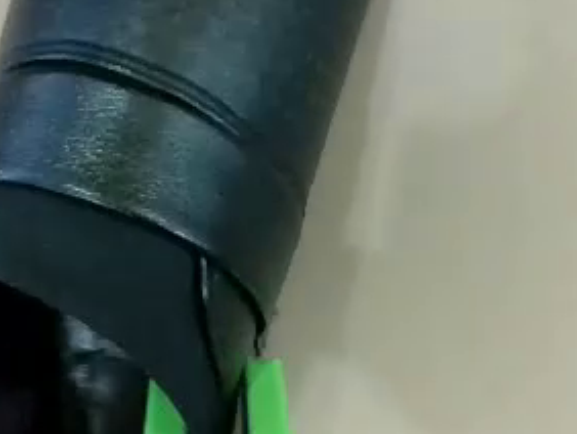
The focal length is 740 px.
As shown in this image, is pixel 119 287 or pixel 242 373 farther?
pixel 242 373

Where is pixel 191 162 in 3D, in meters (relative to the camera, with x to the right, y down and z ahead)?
(-0.015, -0.008, 0.112)

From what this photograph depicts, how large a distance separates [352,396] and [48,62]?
0.14 metres

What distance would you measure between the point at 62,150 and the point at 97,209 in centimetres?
1.1

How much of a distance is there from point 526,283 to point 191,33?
4.89 inches

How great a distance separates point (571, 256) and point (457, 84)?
0.06 m

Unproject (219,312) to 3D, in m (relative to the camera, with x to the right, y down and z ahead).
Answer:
(-0.011, 0.015, 0.116)

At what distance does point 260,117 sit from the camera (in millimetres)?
124

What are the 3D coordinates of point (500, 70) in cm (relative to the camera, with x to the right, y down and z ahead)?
(5.4, -3.7, 18.2)

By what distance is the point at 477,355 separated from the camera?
208 mm

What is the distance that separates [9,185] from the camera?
0.354ft

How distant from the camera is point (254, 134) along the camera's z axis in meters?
0.12

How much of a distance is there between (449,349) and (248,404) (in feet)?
0.33

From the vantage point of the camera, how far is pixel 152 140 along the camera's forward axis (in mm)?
110

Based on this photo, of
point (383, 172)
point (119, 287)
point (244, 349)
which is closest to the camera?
point (119, 287)

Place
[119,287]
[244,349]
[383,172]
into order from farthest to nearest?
1. [383,172]
2. [244,349]
3. [119,287]

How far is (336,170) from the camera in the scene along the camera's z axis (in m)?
0.20

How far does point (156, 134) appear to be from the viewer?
0.363 ft

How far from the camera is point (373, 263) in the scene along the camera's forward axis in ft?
0.68

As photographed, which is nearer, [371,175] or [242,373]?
[242,373]

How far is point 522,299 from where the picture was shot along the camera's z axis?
0.20 m

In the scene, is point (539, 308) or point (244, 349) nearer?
point (244, 349)

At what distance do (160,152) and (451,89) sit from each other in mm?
100
